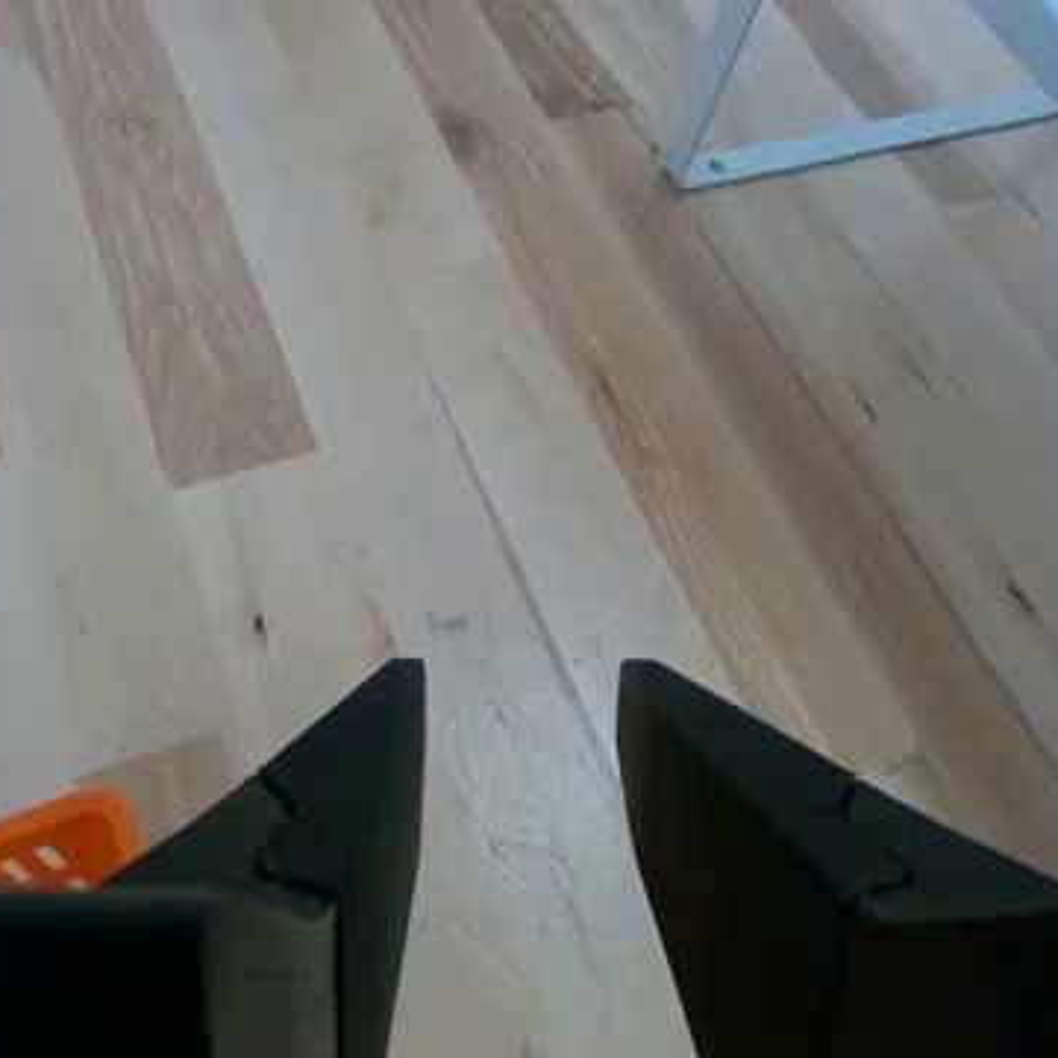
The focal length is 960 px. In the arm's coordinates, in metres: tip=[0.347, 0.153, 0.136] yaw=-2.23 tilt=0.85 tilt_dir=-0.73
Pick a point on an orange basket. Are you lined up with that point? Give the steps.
Orange basket: at (57, 847)
Going straight down, the gripper lands at: (433, 887)
Offset right in the picture ~ -0.080 m
Offset up in the picture ~ 0.001 m
Picture right, in the arm's axes = (cos(yaw), sin(yaw)) = (cos(-2.23), sin(-2.23)) = (-0.612, -0.790)
Picture up, in the arm's axes = (-sin(yaw), cos(yaw)) = (0.790, -0.612)
Move = offset right * picture right + offset up * picture up = -0.080 * (-0.612, -0.790) + 0.001 * (0.790, -0.612) = (0.050, 0.063) m
Target = tip + move = (0.347, 0.153) + (0.050, 0.063) = (0.397, 0.216) m
Length of the move = sqrt(0.050**2 + 0.063**2) = 0.080 m
Lined up (within 0.02 m)? 0.080 >= 0.02, so no
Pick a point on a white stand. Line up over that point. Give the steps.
White stand: at (721, 166)
Going straight down, the gripper lands at: (433, 887)
Offset right in the picture ~ 0.111 m
Offset up in the picture ~ 0.266 m
Picture right, in the arm's axes = (cos(yaw), sin(yaw)) = (cos(-2.23), sin(-2.23)) = (-0.612, -0.790)
Picture up, in the arm's axes = (-sin(yaw), cos(yaw)) = (0.790, -0.612)
Move = offset right * picture right + offset up * picture up = 0.111 * (-0.612, -0.790) + 0.266 * (0.790, -0.612) = (0.142, -0.250) m
Target = tip + move = (0.347, 0.153) + (0.142, -0.250) = (0.489, -0.097) m
Length of the move = sqrt(0.142**2 + (-0.250)**2) = 0.288 m
Lined up already (within 0.02 m)? 0.288 >= 0.02, so no
